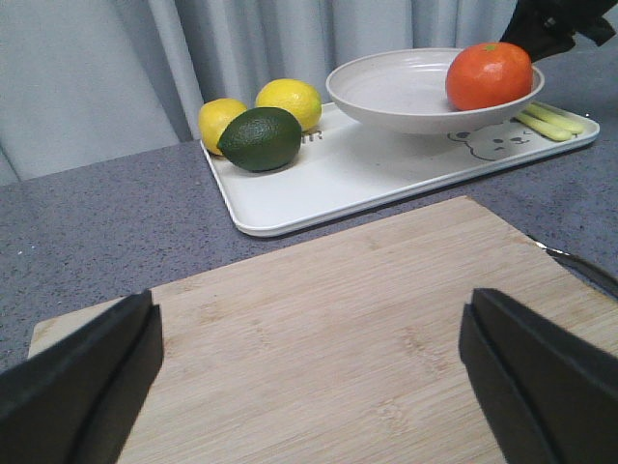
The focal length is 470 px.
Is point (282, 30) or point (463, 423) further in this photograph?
point (282, 30)

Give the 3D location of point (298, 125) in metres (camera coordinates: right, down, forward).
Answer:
(-0.011, -0.088, 0.489)

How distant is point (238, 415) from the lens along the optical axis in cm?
23.3

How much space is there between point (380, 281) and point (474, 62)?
0.788 feet

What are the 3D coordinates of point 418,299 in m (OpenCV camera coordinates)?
(0.066, 0.054, 0.288)

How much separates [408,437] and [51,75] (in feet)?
1.74

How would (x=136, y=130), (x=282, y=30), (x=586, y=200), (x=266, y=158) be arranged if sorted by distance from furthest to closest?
(x=282, y=30)
(x=136, y=130)
(x=266, y=158)
(x=586, y=200)

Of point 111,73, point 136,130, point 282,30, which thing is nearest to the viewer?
point 111,73

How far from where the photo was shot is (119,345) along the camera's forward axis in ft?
0.28

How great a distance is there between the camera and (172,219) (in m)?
0.44

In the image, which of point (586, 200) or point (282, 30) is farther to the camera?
point (282, 30)

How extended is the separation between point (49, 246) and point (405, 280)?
321 millimetres

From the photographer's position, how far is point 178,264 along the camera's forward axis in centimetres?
37.8

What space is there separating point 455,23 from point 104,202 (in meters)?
0.54

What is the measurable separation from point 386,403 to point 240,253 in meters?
0.19

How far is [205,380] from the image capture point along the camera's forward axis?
254 millimetres

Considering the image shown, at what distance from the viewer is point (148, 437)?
0.750ft

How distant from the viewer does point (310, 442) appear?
0.710 feet

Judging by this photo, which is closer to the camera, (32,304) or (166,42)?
(32,304)

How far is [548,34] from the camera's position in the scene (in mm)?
443

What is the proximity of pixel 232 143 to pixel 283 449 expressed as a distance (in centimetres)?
31.5

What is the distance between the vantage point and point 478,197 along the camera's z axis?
0.41m

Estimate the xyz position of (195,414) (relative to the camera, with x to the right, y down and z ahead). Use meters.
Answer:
(-0.057, 0.101, 0.237)
